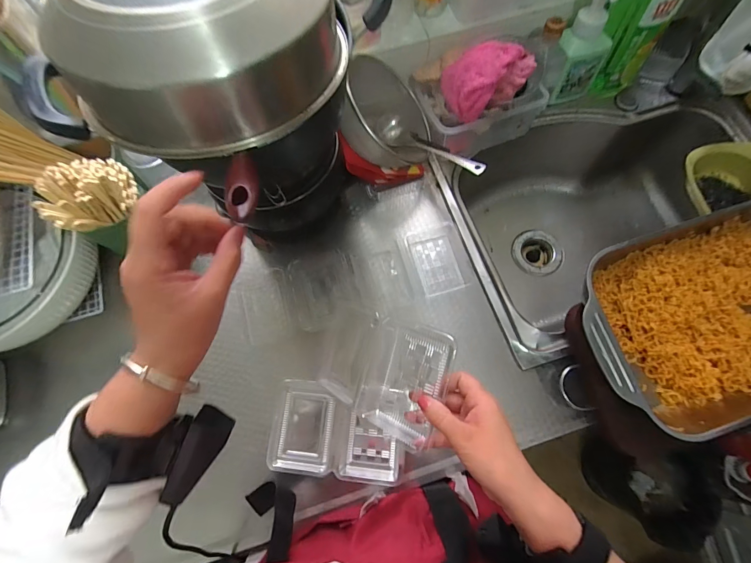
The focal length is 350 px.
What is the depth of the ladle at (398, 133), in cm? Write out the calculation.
Edges: (378, 119), (478, 175)
True span ≈ 18.5 cm
Span in pixels = √((478 - 378)² + (175 - 119)²) = 115 px
Distance = focal length · true span / span in pixels = 350 · 18.5 / 115 = 56.3 cm
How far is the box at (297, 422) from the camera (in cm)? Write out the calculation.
Edges: (309, 381), (298, 474)
True span ≈ 13.1 cm
Span in pixels = √((309 - 298)² + (474 - 381)²) = 94 px
Distance = focal length · true span / span in pixels = 350 · 13.1 / 94 = 48.8 cm
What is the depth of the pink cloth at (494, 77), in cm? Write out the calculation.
Edges: (445, 105), (533, 55)
True span ≈ 15.3 cm
Span in pixels = √((533 - 445)² + (105 - 55)²) = 101 px
Distance = focal length · true span / span in pixels = 350 · 15.3 / 101 = 53.0 cm
